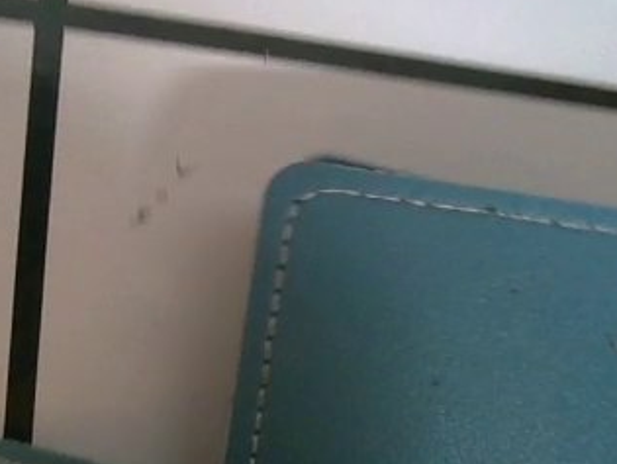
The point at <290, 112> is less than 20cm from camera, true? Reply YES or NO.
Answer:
YES
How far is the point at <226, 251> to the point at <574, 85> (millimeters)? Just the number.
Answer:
64
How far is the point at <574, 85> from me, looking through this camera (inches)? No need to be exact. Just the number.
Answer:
5
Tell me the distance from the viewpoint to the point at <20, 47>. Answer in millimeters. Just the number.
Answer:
100
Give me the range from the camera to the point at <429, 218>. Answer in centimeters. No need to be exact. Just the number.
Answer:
10
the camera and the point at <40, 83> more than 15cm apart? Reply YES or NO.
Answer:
NO
